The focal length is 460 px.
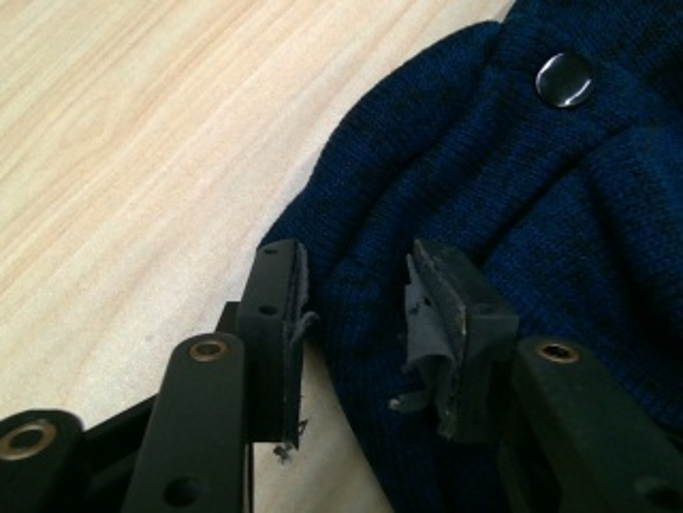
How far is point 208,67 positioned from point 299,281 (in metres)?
0.091

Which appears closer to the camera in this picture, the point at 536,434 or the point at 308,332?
the point at 536,434

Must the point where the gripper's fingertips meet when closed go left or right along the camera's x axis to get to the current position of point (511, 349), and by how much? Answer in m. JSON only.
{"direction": "right", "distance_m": 0.023}

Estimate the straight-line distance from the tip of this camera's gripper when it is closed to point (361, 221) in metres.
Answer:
0.017

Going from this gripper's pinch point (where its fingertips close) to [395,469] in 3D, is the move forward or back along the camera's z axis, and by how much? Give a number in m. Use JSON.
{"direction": "back", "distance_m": 0.026}

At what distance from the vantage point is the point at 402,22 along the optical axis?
145mm

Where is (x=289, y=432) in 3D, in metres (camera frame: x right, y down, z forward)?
(-0.009, 0.029, 0.076)

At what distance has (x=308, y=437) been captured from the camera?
0.363 feet

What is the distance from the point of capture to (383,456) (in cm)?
8.8

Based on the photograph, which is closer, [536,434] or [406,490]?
[536,434]

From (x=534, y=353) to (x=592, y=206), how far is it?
45mm

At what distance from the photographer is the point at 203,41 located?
14.8cm

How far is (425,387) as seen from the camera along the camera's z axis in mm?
90

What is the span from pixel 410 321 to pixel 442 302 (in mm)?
11

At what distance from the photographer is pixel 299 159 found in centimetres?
13.3

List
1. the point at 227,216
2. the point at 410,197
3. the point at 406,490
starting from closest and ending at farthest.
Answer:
1. the point at 406,490
2. the point at 410,197
3. the point at 227,216

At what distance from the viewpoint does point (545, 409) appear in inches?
2.42

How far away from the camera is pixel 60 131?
142 millimetres

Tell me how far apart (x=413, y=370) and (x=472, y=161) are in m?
0.051

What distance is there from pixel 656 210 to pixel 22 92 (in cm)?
18.6

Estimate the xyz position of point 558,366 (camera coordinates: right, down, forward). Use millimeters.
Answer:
(31, 16, 68)

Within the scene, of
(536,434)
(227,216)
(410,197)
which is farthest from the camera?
(227,216)

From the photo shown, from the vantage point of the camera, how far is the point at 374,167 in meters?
0.106

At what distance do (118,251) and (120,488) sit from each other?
0.271 ft

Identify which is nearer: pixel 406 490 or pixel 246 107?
pixel 406 490

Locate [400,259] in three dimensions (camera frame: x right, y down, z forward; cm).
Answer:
(1.3, 0.1, 10.5)

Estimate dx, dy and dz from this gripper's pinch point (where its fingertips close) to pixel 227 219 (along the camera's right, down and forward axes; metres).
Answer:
(-0.036, -0.018, 0.015)
